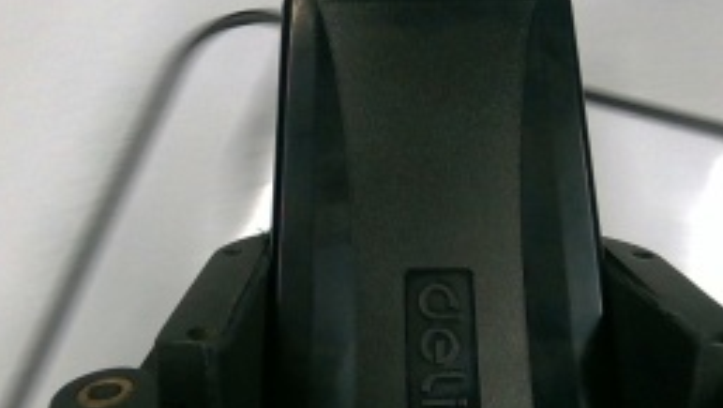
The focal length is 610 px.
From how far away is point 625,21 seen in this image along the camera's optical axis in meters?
0.143

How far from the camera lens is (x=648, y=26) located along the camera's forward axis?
0.142 meters

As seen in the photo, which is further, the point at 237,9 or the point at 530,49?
the point at 237,9

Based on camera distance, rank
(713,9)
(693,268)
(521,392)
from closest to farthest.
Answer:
(521,392)
(693,268)
(713,9)

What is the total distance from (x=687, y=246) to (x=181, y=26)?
0.418ft

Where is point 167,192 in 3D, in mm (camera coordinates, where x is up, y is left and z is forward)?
(2, 43, 137)

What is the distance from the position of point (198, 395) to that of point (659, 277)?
0.193 feet

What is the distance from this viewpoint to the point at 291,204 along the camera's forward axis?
0.085 m

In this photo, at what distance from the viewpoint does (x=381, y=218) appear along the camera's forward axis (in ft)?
0.276

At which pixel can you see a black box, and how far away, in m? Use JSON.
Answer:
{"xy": [429, 257], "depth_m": 0.082}

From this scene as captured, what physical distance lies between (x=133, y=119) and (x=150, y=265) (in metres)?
0.039

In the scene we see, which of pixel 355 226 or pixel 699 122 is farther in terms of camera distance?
pixel 699 122

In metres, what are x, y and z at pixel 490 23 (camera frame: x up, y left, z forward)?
(0.027, -0.019, 0.093)

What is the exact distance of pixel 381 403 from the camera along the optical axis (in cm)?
7.6

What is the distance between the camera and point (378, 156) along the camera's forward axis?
87mm

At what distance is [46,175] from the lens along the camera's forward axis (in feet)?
0.479

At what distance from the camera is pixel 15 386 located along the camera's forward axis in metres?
0.129
